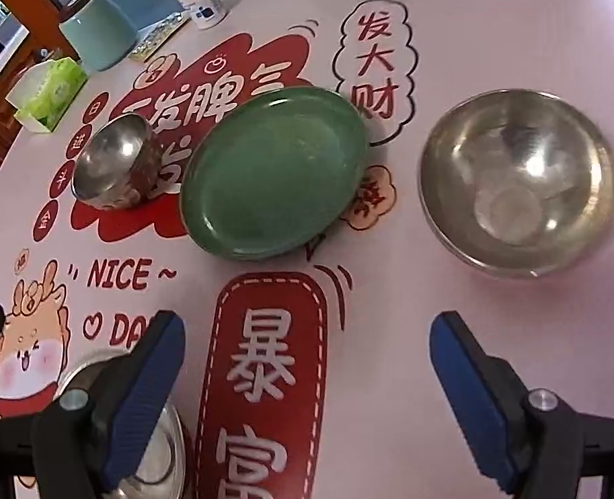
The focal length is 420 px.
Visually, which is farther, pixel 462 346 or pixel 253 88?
pixel 253 88

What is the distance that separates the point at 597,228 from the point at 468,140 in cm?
9.7

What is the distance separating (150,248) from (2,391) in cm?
29.1

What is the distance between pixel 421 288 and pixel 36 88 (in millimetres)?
714

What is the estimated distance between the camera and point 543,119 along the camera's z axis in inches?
8.31

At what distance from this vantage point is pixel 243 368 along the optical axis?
29.1cm

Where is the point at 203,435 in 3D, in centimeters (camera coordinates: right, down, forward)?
(-7.6, 14.1, 27.9)

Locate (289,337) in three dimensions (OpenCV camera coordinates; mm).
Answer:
(-12, 63, 288)

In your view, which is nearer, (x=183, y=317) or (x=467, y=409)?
(x=467, y=409)

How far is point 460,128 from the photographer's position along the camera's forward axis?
0.231 metres

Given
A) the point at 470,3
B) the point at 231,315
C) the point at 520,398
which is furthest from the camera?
the point at 470,3

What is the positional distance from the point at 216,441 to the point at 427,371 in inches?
6.21

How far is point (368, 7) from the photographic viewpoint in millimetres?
415

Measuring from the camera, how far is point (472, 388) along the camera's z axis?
3.45 inches

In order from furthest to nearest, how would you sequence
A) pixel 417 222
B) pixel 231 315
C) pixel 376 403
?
pixel 231 315, pixel 417 222, pixel 376 403

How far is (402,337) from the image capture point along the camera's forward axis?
0.259 m

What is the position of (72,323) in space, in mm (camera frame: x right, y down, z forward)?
(-247, 84, 381)

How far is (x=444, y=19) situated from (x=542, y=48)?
0.364ft

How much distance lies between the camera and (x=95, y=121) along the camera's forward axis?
1.783ft

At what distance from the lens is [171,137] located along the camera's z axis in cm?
44.1

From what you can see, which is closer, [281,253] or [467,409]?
[467,409]

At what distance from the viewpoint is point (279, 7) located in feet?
1.592

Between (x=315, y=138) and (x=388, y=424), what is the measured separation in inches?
9.29
